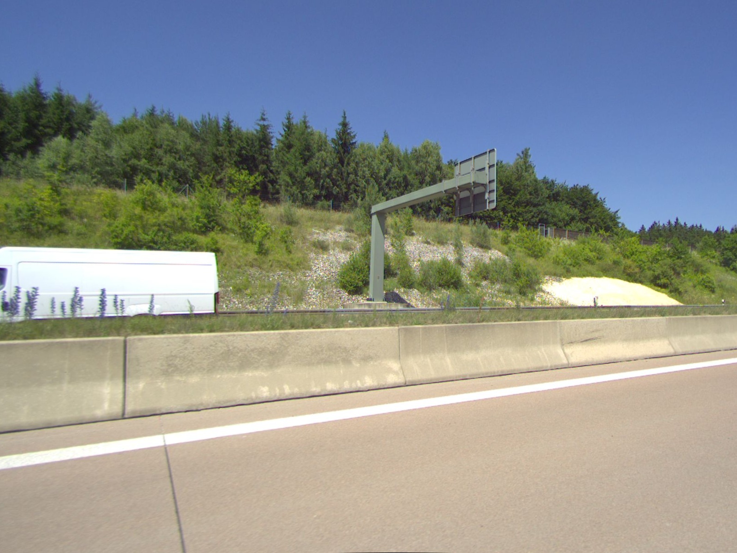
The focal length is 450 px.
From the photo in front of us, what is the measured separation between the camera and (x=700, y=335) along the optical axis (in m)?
10.4

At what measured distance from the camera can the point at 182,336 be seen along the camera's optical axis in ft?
17.8

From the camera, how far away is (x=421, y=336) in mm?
6953

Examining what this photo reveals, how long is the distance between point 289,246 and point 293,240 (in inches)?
64.0

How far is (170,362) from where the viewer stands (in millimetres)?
5321

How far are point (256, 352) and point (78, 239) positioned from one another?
29.9 meters

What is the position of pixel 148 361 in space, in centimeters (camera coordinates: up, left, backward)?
(-91, 246, -525)

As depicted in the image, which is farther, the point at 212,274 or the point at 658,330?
the point at 212,274

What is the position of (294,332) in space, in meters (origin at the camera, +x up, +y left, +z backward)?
(-0.71, 0.96, -6.01)

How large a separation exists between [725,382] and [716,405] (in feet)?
5.45

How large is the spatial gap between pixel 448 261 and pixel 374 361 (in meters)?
33.2

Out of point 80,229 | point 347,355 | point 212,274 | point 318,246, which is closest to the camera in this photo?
point 347,355

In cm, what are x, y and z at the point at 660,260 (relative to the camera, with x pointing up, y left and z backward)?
(213, -4100, -6117)

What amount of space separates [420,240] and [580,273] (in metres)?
18.8

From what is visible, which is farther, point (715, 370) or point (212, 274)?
point (212, 274)

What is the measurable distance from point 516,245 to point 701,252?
4504 centimetres

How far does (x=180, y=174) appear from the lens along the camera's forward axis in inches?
2432

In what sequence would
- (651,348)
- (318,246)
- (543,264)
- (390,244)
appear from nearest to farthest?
(651,348)
(318,246)
(390,244)
(543,264)

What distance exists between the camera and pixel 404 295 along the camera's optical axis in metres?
35.1

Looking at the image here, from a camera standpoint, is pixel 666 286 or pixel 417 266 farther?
pixel 666 286

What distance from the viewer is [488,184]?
2289cm

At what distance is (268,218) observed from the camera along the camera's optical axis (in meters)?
43.0

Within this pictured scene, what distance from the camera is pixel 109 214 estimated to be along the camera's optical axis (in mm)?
35651
